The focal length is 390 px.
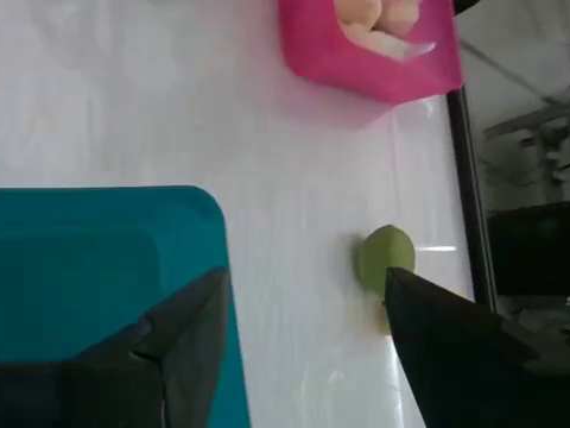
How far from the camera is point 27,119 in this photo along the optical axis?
0.201 m

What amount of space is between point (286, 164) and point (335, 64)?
9.0 centimetres

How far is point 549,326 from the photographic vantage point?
2.584 metres

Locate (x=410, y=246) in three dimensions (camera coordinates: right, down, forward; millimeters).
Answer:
(108, 28, 336)

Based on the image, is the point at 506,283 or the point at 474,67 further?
the point at 474,67

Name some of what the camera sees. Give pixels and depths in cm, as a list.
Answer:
- green fruit [386,258]: 32.1 cm

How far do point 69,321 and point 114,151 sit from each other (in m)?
0.099

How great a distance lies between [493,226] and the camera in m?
2.293

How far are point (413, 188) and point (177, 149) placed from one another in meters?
0.273

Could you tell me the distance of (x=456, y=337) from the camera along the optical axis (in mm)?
74

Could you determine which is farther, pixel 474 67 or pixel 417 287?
pixel 474 67

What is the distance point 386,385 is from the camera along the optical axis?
13.86 inches

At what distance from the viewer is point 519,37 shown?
10.358 ft

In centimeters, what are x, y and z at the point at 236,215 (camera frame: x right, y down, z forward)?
(-3.5, 0.1, 27.7)

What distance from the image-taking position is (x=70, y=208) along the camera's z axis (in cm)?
16.9

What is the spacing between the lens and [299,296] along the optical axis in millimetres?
303

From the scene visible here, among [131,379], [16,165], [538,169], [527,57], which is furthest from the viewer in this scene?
[527,57]

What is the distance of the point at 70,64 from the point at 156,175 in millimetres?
79
